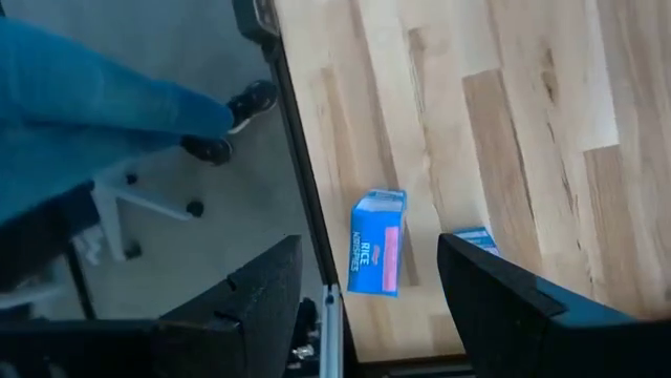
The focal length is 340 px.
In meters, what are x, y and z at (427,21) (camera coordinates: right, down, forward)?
(0.091, -0.177, 0.358)

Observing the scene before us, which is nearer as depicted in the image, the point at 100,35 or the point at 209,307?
the point at 209,307

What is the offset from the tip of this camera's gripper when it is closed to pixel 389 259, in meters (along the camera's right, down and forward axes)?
(0.028, 0.038, 0.161)

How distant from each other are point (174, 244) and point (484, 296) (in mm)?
1559

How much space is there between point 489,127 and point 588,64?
0.107 metres

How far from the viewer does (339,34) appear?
0.381 meters

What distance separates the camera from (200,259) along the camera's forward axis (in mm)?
1417

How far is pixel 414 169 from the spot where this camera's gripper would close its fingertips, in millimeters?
283

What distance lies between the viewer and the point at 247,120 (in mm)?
1263

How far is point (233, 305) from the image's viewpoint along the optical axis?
6.3cm

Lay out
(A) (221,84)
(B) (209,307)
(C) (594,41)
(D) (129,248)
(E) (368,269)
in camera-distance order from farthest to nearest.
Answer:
(D) (129,248), (A) (221,84), (C) (594,41), (E) (368,269), (B) (209,307)

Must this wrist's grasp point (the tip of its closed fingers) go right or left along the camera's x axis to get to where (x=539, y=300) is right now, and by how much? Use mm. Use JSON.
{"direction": "right", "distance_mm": 26}

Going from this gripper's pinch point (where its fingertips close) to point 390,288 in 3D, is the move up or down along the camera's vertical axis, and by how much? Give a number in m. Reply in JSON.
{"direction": "down", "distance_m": 0.061}

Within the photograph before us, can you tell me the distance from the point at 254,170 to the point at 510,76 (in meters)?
1.091

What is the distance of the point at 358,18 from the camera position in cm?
37.4

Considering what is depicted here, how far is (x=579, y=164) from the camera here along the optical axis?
0.343 metres

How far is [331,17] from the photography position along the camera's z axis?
38.0cm

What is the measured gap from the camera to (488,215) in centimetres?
36.9

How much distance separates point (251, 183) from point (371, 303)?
0.999 meters

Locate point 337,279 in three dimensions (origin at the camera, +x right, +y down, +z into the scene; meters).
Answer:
(-0.005, 0.111, 0.418)

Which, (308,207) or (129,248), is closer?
(308,207)

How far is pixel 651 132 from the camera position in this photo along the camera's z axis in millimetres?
325

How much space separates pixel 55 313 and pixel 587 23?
223.5 centimetres

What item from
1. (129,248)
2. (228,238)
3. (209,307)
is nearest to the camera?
(209,307)

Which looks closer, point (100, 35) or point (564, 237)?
point (564, 237)

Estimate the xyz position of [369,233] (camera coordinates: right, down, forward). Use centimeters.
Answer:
(2.2, 3.5, 27.0)

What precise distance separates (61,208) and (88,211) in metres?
0.068
